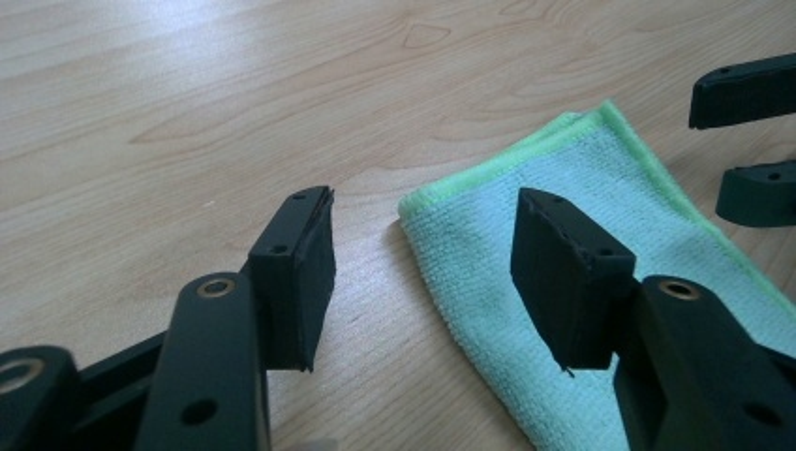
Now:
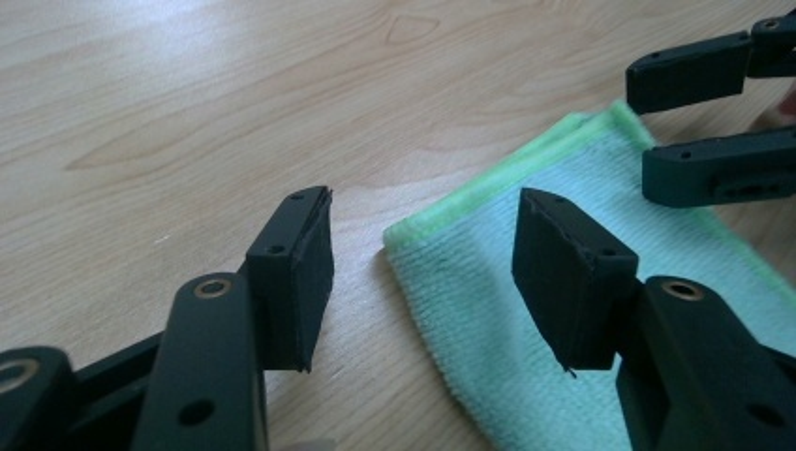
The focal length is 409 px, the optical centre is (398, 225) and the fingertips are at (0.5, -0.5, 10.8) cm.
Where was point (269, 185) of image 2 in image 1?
[300, 163]
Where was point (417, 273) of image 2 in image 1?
[427, 235]
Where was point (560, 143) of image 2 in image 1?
[554, 137]
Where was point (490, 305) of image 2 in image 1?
[490, 265]
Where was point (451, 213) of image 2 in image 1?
[457, 186]
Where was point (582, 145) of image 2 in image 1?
[574, 139]
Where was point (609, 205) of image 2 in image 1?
[596, 191]
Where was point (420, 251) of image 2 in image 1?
[431, 216]
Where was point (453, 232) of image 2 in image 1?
[459, 201]
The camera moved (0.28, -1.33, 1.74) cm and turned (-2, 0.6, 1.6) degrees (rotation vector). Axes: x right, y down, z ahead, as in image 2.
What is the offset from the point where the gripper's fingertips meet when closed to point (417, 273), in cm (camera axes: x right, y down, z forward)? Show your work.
In image 1: (427, 235)
Lens distortion: small
With the camera's turn undone = (427, 235) rotated by (2, -0.6, -1.6) degrees = (423, 220)
Parallax in y = 220 − 273 = -53 px
Pixels from centre = 220 − 225 = -5 px
Depth = (focal length × move down − pixels from centre × move ahead) ÷ parallax = (409 × (-1.33) − (-5) × 1.74) ÷ (-53) = (-543.97 − (-8.7)) ÷ (-53) = -535.27 ÷ (-53) = 10.1 cm
Right of the camera = (x − centre x) × depth ÷ focal length = (417 − 398) × 10.1 ÷ 409 = 0.5 cm
Down from the camera = (y − centre y) × depth ÷ focal length = (273 − 225) × 10.1 ÷ 409 = 1.2 cm
From the fingertips = (right, down, depth) − fingertips = (0.5, 1.2, 10.1) − (0.5, -0.5, 10.8) = (0.0, 1.7, -0.7) cm
Would the fingertips close on that exact spot? maybe
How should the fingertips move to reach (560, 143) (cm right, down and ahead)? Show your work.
In image 1: (554, 137)
Lens distortion: small
With the camera's turn undone = (554, 137) rotated by (2, -0.6, -1.6) degrees = (548, 118)
Parallax in y = 118 − 143 = -25 px
Pixels from centre = 118 − 225 = -107 px
Depth = (focal length × move down − pixels from centre × move ahead) ÷ parallax = (409 × (-1.33) − (-107) × 1.74) ÷ (-25) = (-543.97 − (-186.18)) ÷ (-25) = -357.79 ÷ (-25) = 14.3 cm
Right of the camera = (x − centre x) × depth ÷ focal length = (560 − 398) × 14.3 ÷ 409 = 5.7 cm
Down from the camera = (y − centre y) × depth ÷ focal length = (143 − 225) × 14.3 ÷ 409 = -2.9 cm
From the fingertips = (right, down, depth) − fingertips = (5.7, -2.9, 14.3) − (0.5, -0.5, 10.8) = (5.2, -2.4, 3.5) cm
Would the fingertips close on that exact spot? no
